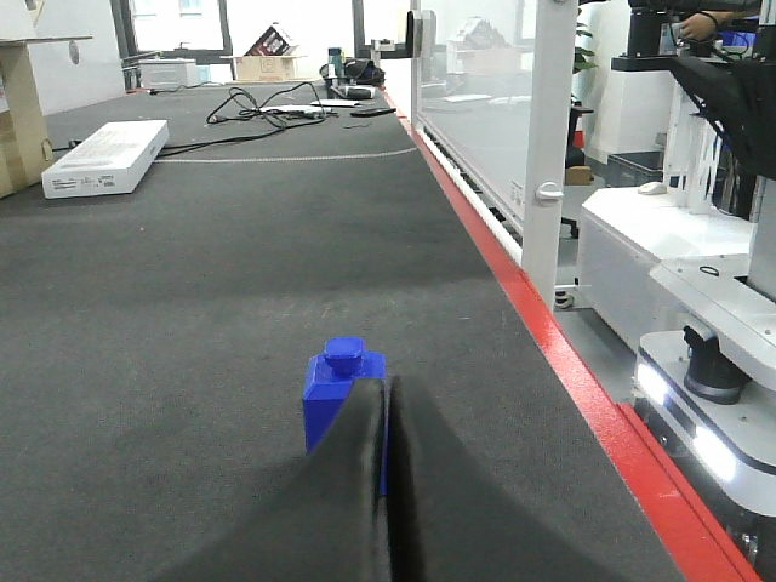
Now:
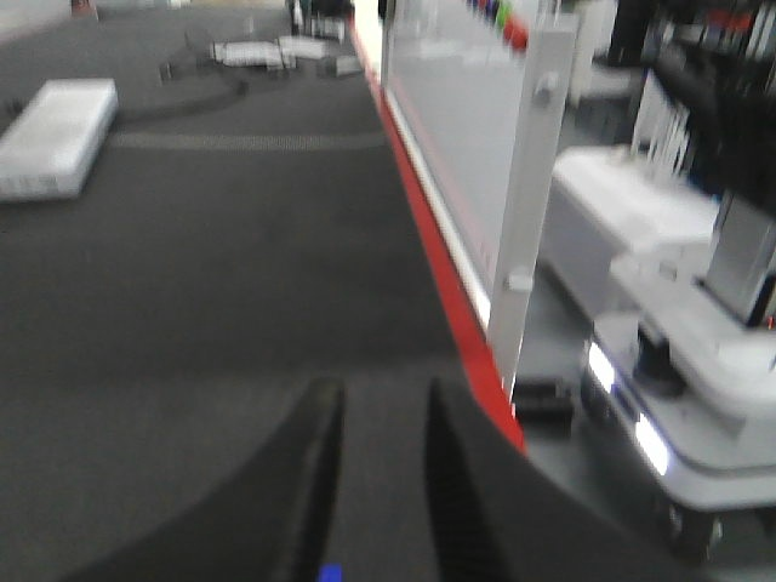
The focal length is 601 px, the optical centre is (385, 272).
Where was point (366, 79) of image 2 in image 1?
[398, 118]
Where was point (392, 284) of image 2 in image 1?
[427, 236]
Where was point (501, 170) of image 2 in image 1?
[527, 98]
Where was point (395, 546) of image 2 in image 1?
[438, 395]
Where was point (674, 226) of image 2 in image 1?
[712, 242]
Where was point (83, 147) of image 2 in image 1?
[137, 155]
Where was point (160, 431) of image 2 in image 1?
[208, 328]
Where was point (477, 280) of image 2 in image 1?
[511, 235]
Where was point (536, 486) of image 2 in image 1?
on the gripper
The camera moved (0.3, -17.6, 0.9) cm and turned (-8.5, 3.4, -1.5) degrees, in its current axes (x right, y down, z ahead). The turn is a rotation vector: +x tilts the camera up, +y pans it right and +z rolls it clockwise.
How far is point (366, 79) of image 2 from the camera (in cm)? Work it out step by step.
Match in image 1: (398, 118)
Lens distortion: small
Corrected for the turn = (398, 118) rotated by (8.5, -3.4, 1.5) degrees = (367, 18)
Parallax in y = 18 - 79 = -61 px
Pixels from centre = 18 - 272 = -254 px
Depth = (focal length * move down - pixels from centre * move ahead) / parallax = (601 * (-17.6) - (-254) * 0.9) / (-61) = (-10577.6 - (-228.6)) / (-61) = -10349 / (-61) = 169.7 cm
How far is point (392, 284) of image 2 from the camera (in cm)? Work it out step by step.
Match in image 1: (427, 236)
Lens distortion: small
Corrected for the turn = (427, 236) rotated by (8.5, -3.4, 1.5) degrees = (394, 146)
Parallax in y = 146 - 284 = -138 px
Pixels from centre = 146 - 272 = -126 px
Depth = (focal length * move down - pixels from centre * move ahead) / parallax = (601 * (-17.6) - (-126) * 0.9) / (-138) = (-10577.6 - (-113.4)) / (-138) = -10464.2 / (-138) = 75.8 cm
